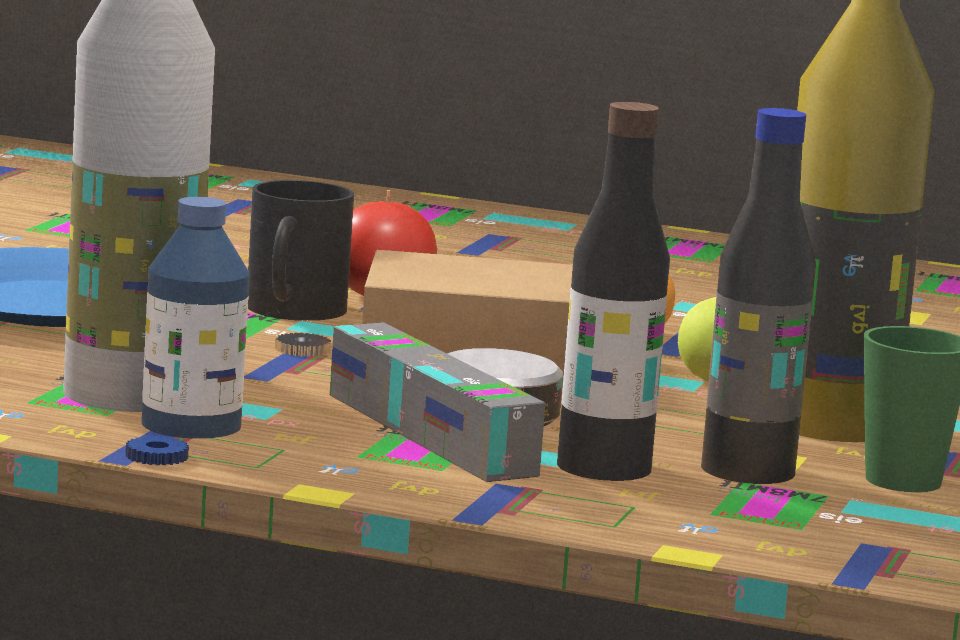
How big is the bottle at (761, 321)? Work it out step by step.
Real span ≈ 23.4 cm
Endpoints: (746, 482), (782, 109)
Span in the image = √((782 - 746)² + (482 - 109)²) = 375 px
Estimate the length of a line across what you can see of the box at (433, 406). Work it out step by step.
Real span ≈ 6.1 cm
Endpoints: (416, 442), (458, 359)
Span in the image = √((458 - 416)² + (442 - 359)²) = 93 px
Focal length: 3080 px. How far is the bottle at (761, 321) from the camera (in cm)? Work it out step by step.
Distance from the camera = focal length × real span / span in the image = 3080 × 23.4 / 375 = 192.2 cm
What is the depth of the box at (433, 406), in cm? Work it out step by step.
Distance from the camera = focal length × real span / span in the image = 3080 × 6.1 / 93 = 202.0 cm
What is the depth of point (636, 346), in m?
1.896
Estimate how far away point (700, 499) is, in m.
1.889
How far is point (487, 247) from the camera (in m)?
2.540
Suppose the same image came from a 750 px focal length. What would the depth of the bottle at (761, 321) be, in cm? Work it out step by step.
Distance from the camera = focal length × real span / span in the image = 750 × 23.4 / 375 = 46.8 cm
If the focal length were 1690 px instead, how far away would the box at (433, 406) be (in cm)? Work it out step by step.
Distance from the camera = focal length × real span / span in the image = 1690 × 6.1 / 93 = 110.8 cm
